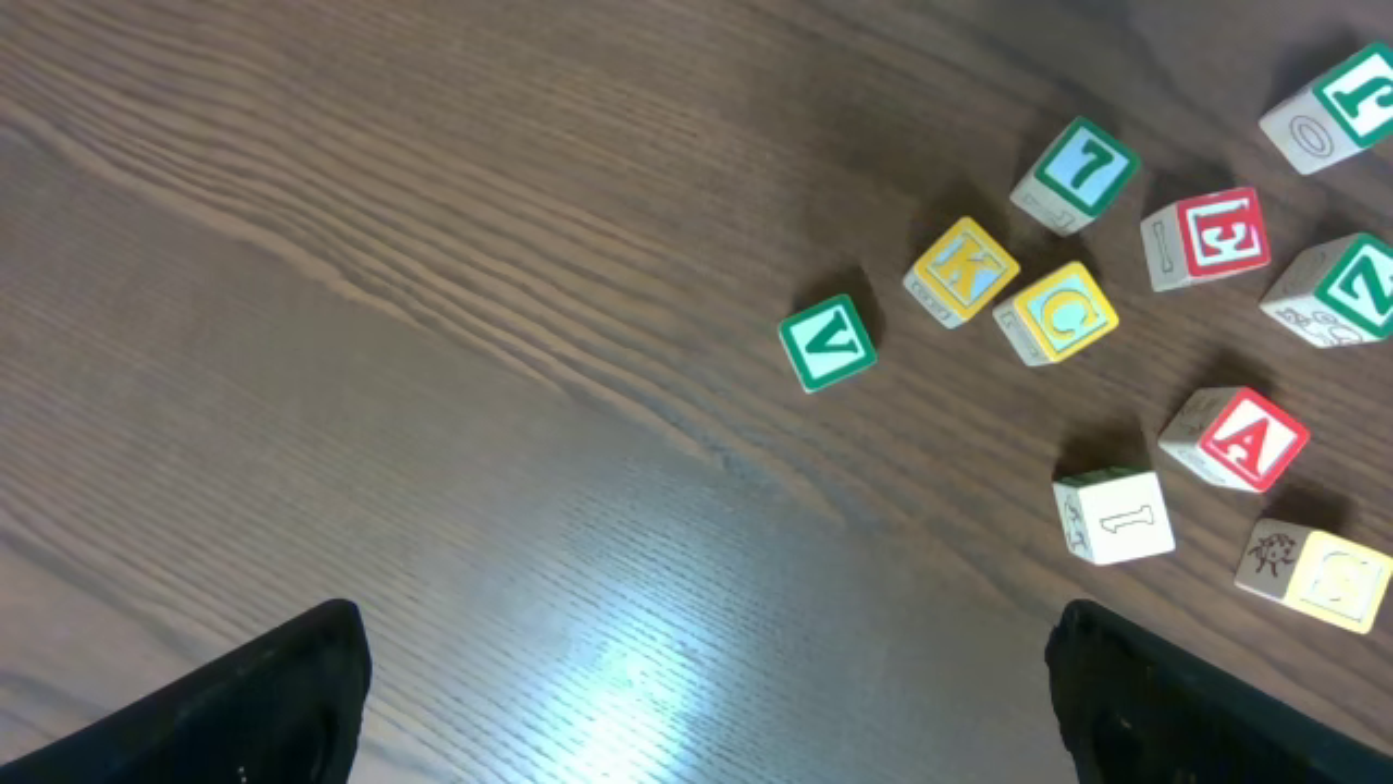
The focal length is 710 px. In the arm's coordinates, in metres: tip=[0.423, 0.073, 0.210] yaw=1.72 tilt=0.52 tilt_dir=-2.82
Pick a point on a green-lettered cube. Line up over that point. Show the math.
Green-lettered cube: at (823, 336)
Where the gripper would land: (747, 497)
Error right in the picture ~ 0.031 m
Error up in the picture ~ 0.067 m
Picture right, in the arm's axes = (cos(yaw), sin(yaw)) = (cos(1.72), sin(1.72)) = (-0.149, 0.989)
Picture up, in the arm's axes = (-sin(yaw), cos(yaw)) = (-0.989, -0.149)
Move = error right * picture right + error up * picture up = 0.031 * (-0.149, 0.989) + 0.067 * (-0.989, -0.149) = (-0.071, 0.021) m
New position = tip + move = (0.423, 0.073) + (-0.071, 0.021) = (0.352, 0.094) m
Distance to move = sqrt((-0.071)**2 + 0.021**2) = 0.074 m
Lined up before the move (within 0.02 m)? 0.074 >= 0.02, so no
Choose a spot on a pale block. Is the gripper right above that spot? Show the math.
Pale block: at (1115, 519)
Where the gripper would land: (747, 497)
Error right in the picture ~ 0.140 m
Error up in the picture ~ -0.003 m
Picture right, in the arm's axes = (cos(yaw), sin(yaw)) = (cos(1.72), sin(1.72)) = (-0.149, 0.989)
Picture up, in the arm's axes = (-sin(yaw), cos(yaw)) = (-0.989, -0.149)
Move = error right * picture right + error up * picture up = 0.140 * (-0.149, 0.989) + (-0.003) * (-0.989, -0.149) = (-0.018, 0.139) m
New position = tip + move = (0.423, 0.073) + (-0.018, 0.139) = (0.405, 0.212) m
Distance to move = sqrt((-0.018)**2 + 0.139**2) = 0.140 m
Lined up (within 0.02 m)? 0.140 >= 0.02, so no
